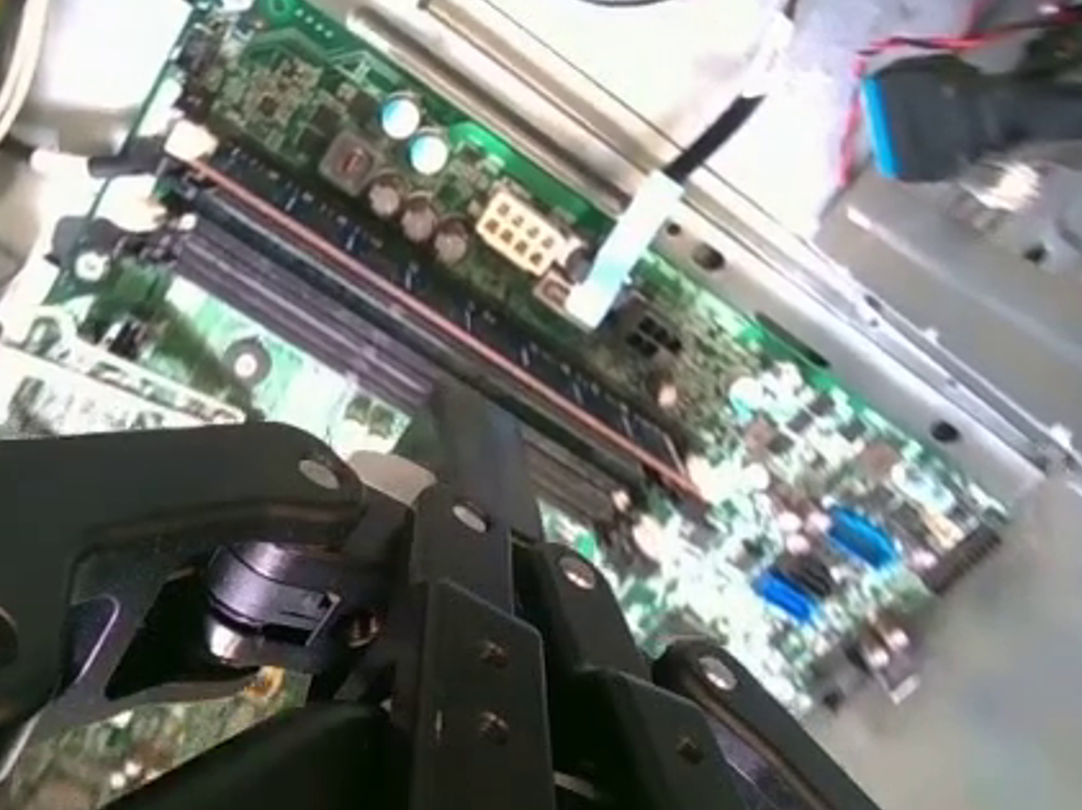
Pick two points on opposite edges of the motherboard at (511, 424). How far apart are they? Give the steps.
Real size: about 23.5 cm
Endpoints: (149, 217), (916, 657)
Size in the image = sqrt((916 - 149)^2 + (657 - 217)^2) = 884 px
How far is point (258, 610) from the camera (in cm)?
10.8
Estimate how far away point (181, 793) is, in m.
0.072
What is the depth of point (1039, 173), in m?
0.177
